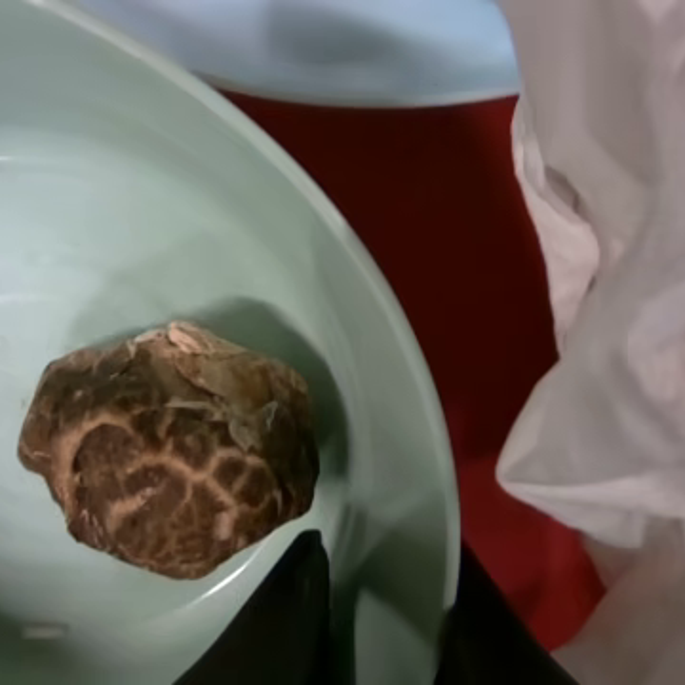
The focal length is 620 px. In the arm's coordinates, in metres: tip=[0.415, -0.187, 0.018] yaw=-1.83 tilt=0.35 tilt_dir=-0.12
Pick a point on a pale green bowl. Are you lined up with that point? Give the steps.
Pale green bowl: pixel (39, 200)
Spot straight below the gripper: (379, 563)
Offset right in the picture ≈ -0.060 m
Offset up in the picture ≈ 0.057 m
Picture right, in the arm's axes = (cos(yaw), sin(yaw)) = (cos(-1.83), sin(-1.83)) = (-0.256, -0.967)
Picture up, in the arm's axes = (-sin(yaw), cos(yaw)) = (0.967, -0.256)
Move = offset right · picture right + offset up · picture up = -0.060 · (-0.256, -0.967) + 0.057 · (0.967, -0.256) = (0.070, 0.043) m
Target = tip + move = (0.415, -0.187) + (0.070, 0.043) = (0.485, -0.144) m
Distance to move = √(0.070² + 0.043²) = 0.082 m
Lined up (within 0.02 m)? 0.082 ≥ 0.02, so no
